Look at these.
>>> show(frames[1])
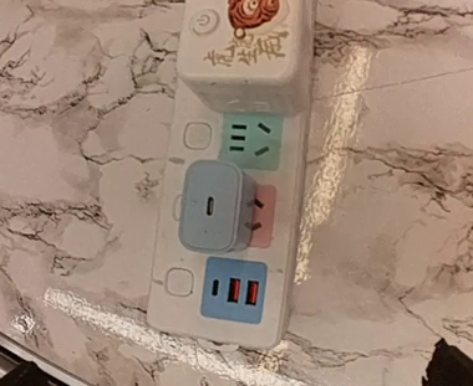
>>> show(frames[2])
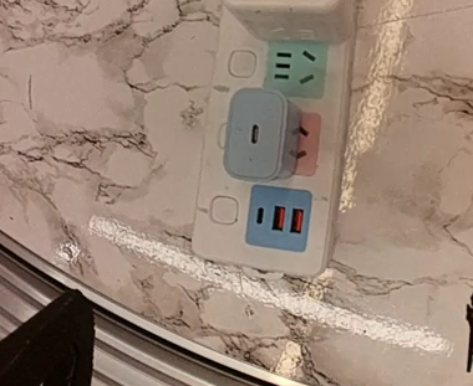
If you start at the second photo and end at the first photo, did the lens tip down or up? up
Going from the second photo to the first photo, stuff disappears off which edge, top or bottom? bottom
